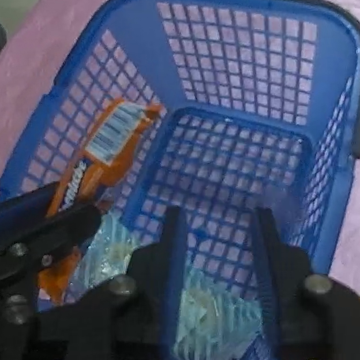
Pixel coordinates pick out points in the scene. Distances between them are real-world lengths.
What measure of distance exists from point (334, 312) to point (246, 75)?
21.9 centimetres

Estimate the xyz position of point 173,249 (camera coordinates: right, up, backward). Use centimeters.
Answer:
(-0.2, -2.0, -10.2)

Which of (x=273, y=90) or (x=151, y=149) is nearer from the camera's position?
(x=273, y=90)

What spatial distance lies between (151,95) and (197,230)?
0.391 ft

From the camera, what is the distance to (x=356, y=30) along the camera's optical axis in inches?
6.30

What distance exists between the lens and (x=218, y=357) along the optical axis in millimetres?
209

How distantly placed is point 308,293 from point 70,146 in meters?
0.20

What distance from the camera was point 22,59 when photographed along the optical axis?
1.351 feet

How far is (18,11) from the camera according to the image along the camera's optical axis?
1209 millimetres

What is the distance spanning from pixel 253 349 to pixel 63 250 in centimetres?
14.3

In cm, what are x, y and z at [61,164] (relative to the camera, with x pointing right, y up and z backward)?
(-8.1, 0.9, -23.1)

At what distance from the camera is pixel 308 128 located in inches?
10.65

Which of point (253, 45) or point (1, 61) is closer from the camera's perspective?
point (253, 45)

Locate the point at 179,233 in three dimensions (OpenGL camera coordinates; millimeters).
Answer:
(0, -17, -110)

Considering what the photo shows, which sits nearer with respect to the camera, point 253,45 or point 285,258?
point 285,258

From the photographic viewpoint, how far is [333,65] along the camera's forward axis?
19.1cm

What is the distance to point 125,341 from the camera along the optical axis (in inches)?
2.82

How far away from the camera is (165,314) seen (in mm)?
80

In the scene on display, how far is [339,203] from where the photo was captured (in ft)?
0.46

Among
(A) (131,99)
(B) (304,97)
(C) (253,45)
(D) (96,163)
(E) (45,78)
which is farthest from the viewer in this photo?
(E) (45,78)

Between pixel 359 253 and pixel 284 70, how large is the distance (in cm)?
15.0

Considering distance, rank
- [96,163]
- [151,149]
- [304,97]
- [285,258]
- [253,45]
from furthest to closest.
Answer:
[151,149] > [304,97] > [253,45] > [96,163] > [285,258]

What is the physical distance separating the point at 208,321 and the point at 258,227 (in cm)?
12.9
